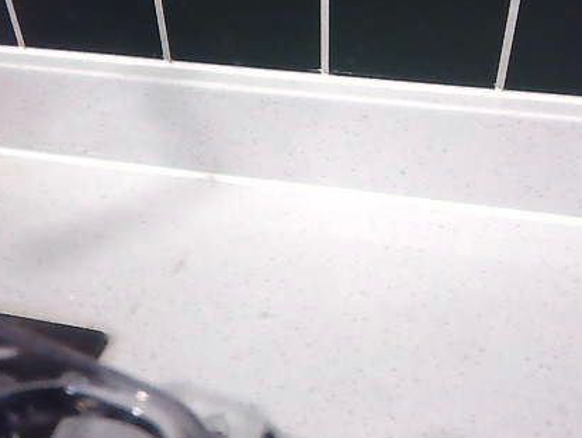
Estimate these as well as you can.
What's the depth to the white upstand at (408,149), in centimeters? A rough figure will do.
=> 29 centimeters.
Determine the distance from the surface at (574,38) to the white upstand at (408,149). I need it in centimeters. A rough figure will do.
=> 8 centimeters.
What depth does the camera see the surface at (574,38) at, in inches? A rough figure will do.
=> 10 inches.
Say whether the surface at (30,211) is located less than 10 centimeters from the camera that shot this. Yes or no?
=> No.
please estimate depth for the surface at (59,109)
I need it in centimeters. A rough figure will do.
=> 32 centimeters.
